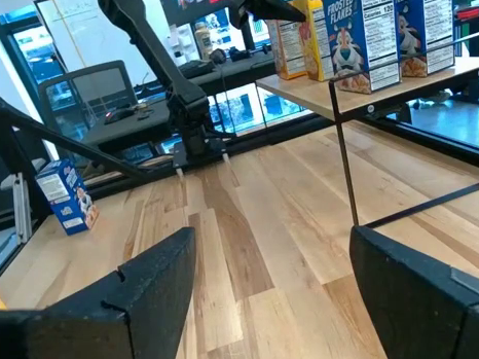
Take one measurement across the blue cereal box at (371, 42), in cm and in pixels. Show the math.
Actual span ≈ 7.7 cm
Edge pixels: (330, 46), (396, 41)
Span in the image = √((396 - 330)² + (46 - 41)²) = 66 px
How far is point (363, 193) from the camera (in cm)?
47.2
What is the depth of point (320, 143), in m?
0.693
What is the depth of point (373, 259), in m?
0.089
